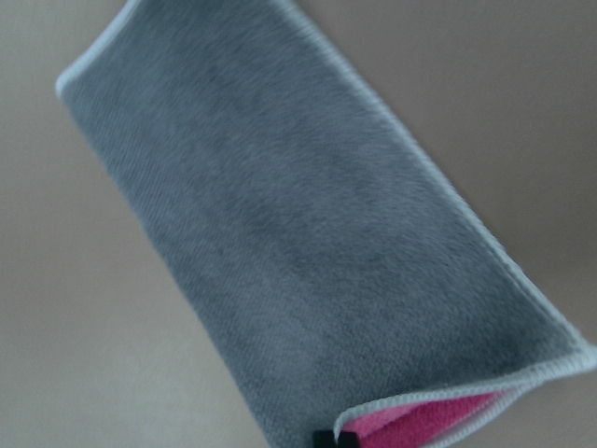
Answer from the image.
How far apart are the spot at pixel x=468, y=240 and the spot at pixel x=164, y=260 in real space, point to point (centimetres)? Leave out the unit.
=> 15.4
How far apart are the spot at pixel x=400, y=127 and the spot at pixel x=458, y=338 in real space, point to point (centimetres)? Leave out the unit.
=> 9.5
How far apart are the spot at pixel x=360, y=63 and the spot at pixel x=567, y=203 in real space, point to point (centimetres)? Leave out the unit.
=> 10.2
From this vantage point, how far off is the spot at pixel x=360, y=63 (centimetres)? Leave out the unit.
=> 18.6
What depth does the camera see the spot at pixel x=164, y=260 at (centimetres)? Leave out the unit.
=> 23.4
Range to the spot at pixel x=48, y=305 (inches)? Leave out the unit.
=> 11.3
